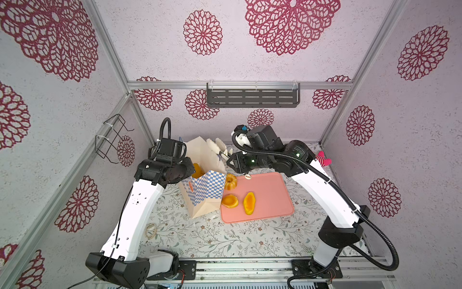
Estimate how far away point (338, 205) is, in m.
0.43
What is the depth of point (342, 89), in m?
0.99
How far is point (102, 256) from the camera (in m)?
0.38
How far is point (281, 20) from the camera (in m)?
0.75
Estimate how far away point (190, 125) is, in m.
1.18
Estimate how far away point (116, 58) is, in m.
0.83
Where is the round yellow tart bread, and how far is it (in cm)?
(230, 201), 90.7 cm
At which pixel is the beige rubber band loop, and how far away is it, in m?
(146, 226), 0.858 m
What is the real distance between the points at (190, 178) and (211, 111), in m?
0.54
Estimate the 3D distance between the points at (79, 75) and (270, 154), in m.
0.76
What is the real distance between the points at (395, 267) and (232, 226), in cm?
60.6
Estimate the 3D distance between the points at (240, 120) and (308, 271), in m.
0.86
